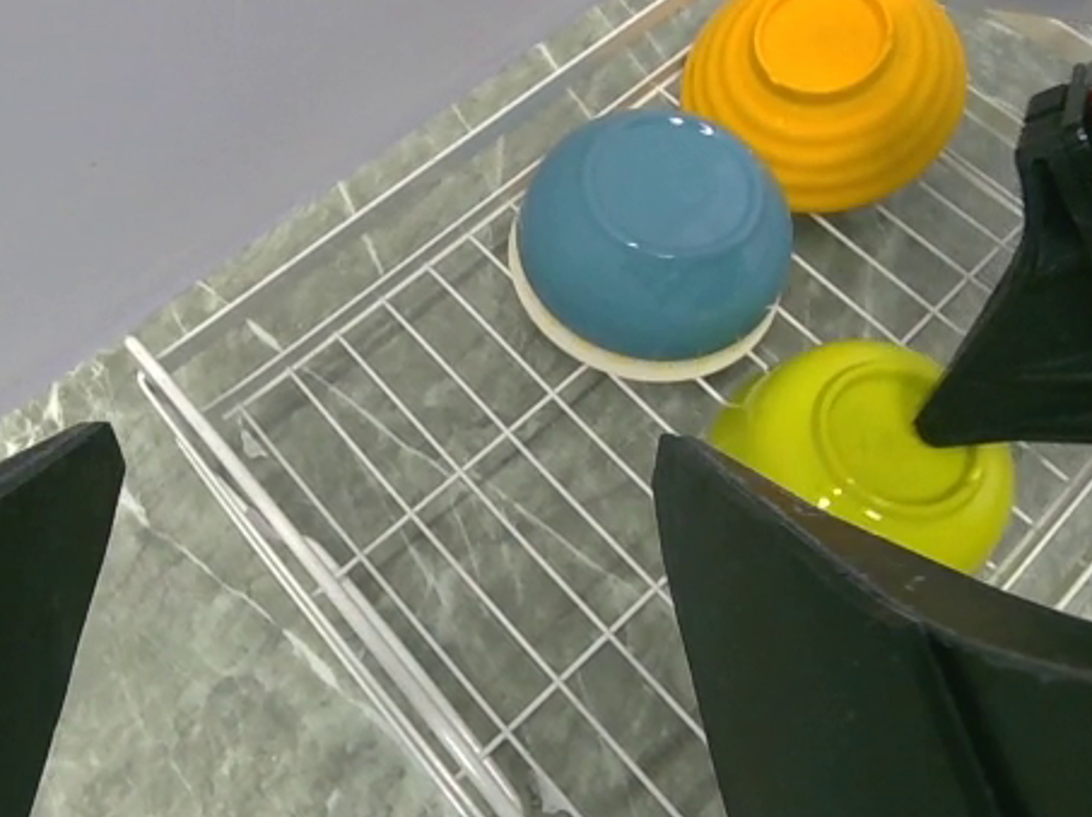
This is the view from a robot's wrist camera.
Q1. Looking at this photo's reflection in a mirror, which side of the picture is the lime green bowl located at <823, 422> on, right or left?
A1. left

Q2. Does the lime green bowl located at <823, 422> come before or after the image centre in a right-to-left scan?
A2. before

